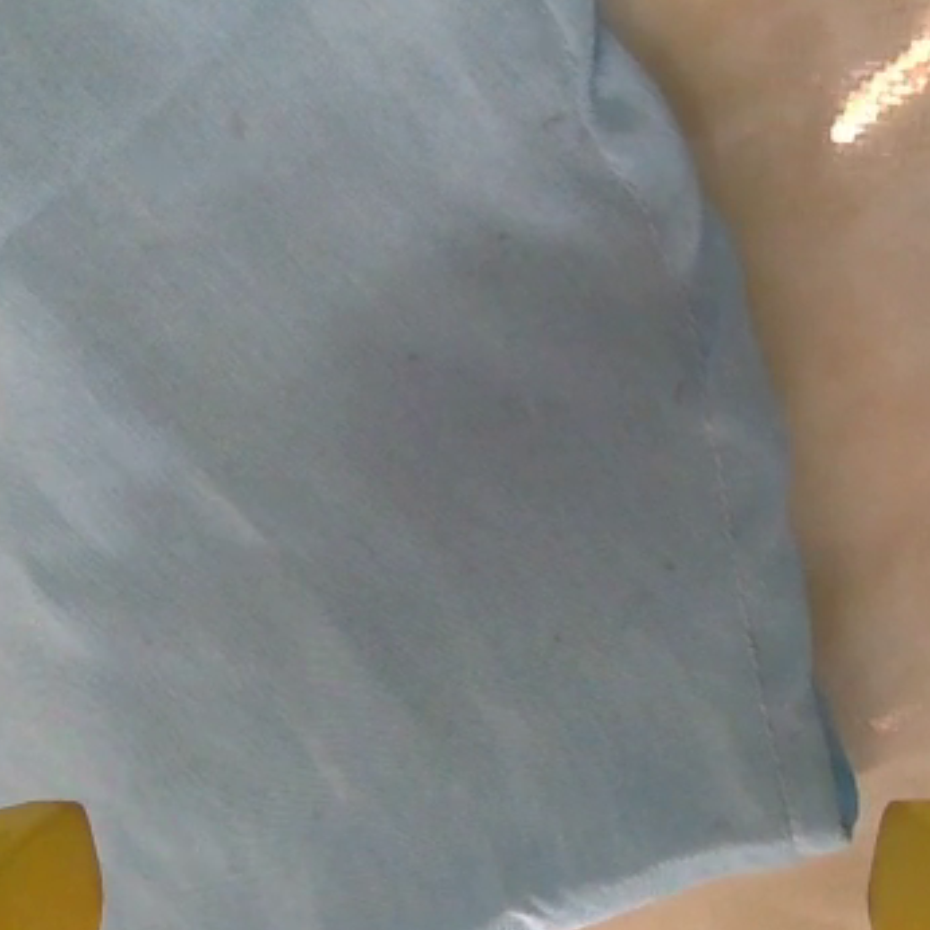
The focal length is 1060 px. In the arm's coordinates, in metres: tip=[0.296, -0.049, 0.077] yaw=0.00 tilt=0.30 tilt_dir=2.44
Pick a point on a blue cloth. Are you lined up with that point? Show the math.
Blue cloth: pixel (194, 401)
Spot straight below the gripper: (587, 577)
Error right in the image ≈ -0.061 m
Error up in the image ≈ 0.025 m
Image right, in the arm's axes = (cos(yaw), sin(yaw)) = (cos(0.00), sin(0.00)) = (1.000, 0.000)
Image up, in the arm's axes = (-sin(yaw), cos(yaw)) = (0.000, 1.000)
Move = error right × image right + error up × image up = -0.061 × (1.000, 0.000) + 0.025 × (0.000, 1.000) = (-0.061, 0.025) m
New position = tip + move = (0.296, -0.049) + (-0.061, 0.025) = (0.235, -0.024) m
Distance to move = √((-0.061)² + 0.025²) = 0.066 m
Lined up (within 0.02 m)? 0.066 ≥ 0.02, so no
